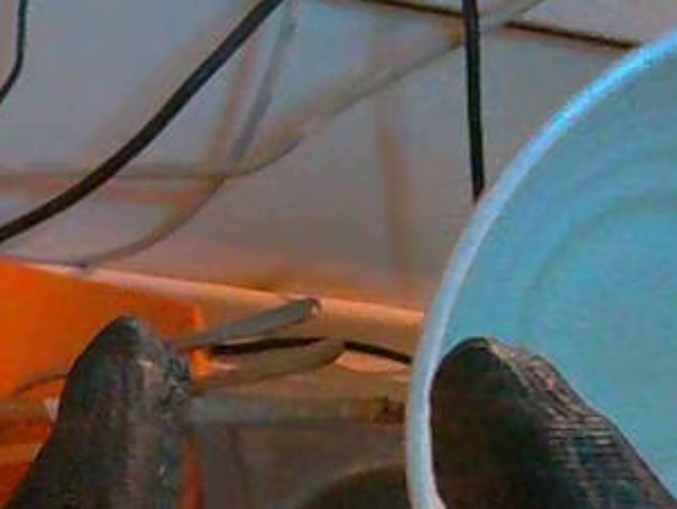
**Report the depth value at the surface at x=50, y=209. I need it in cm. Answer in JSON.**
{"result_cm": 40.1}

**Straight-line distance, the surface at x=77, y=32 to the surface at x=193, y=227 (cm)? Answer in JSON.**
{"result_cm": 11.7}

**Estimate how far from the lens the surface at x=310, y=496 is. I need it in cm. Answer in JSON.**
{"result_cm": 38.2}

